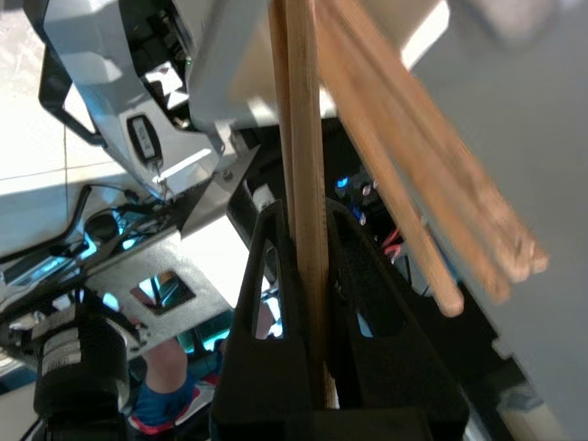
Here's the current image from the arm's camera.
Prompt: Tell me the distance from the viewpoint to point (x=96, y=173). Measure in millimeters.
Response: Approx. 1084 mm.

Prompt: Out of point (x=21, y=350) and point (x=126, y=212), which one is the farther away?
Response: Point (x=126, y=212).

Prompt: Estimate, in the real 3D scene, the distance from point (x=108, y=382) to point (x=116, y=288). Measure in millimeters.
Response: Approx. 95 mm.

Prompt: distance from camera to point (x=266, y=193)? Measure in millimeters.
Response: Approx. 400 mm.

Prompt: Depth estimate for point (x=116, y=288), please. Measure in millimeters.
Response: Approx. 407 mm.

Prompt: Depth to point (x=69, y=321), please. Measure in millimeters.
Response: Approx. 388 mm.

